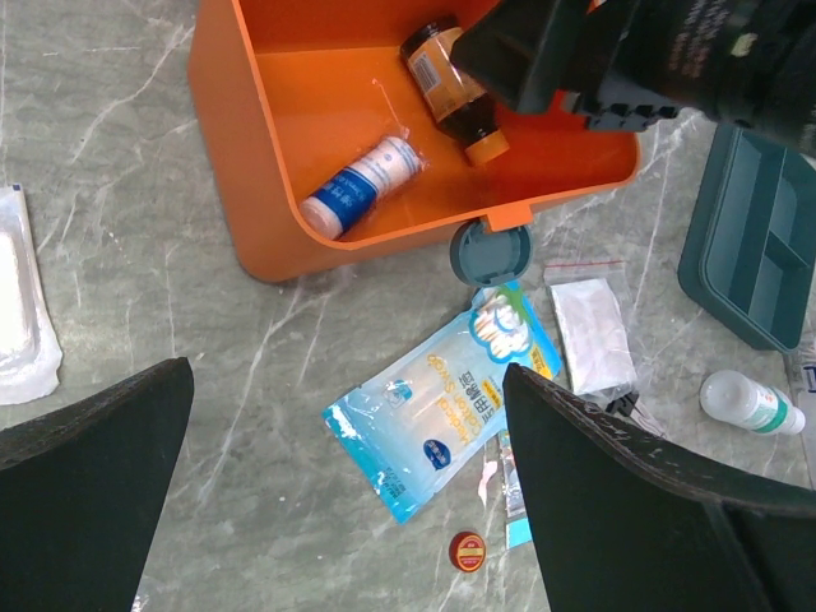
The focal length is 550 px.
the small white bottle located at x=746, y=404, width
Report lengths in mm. It measures about 39 millimeters.
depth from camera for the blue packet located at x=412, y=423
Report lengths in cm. 36.3 centimeters or so.
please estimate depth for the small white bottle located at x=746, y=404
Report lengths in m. Looks like 0.467 meters.
